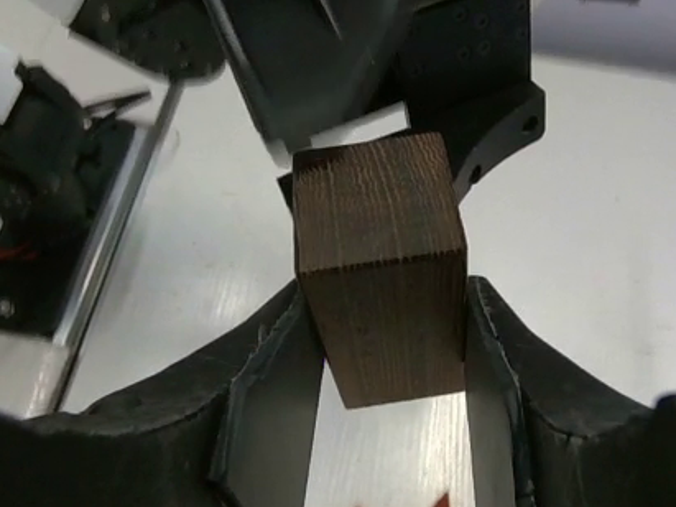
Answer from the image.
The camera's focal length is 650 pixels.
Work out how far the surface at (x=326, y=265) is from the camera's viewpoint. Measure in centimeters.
From the viewpoint of this photo, the surface at (x=326, y=265) is 11.2 cm away.
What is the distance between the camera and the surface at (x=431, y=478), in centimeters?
The camera is separated from the surface at (x=431, y=478) by 46.5 cm.
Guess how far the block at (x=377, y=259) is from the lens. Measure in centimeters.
Seen from the camera, the block at (x=377, y=259) lies at a depth of 11.1 cm.
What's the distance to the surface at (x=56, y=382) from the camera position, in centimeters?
The surface at (x=56, y=382) is at a depth of 50.2 cm.
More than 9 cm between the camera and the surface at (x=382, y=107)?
yes
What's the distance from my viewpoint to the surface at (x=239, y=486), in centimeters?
The estimated depth of the surface at (x=239, y=486) from the camera is 8.0 cm.
